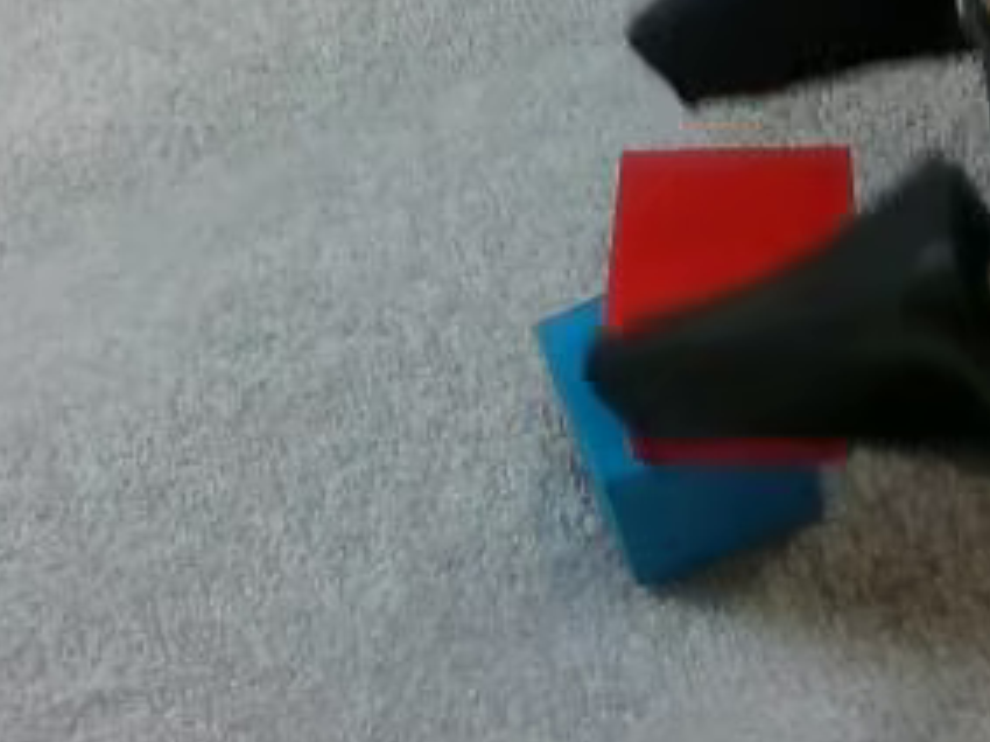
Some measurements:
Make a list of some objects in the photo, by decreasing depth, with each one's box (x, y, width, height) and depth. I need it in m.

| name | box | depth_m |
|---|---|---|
| blue cube | [535, 298, 287, 286] | 0.372 |
| red cube | [605, 147, 249, 319] | 0.338 |

